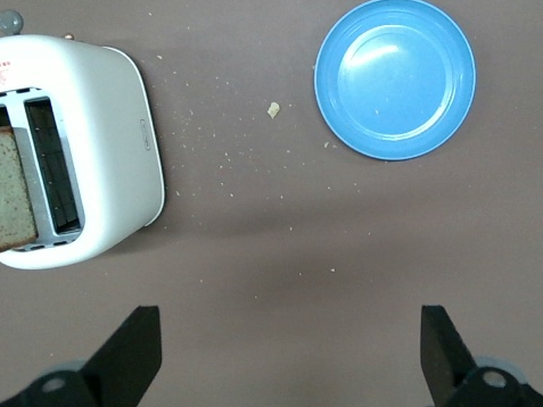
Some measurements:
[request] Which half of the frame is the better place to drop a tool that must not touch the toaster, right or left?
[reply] right
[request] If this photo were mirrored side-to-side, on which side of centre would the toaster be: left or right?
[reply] right
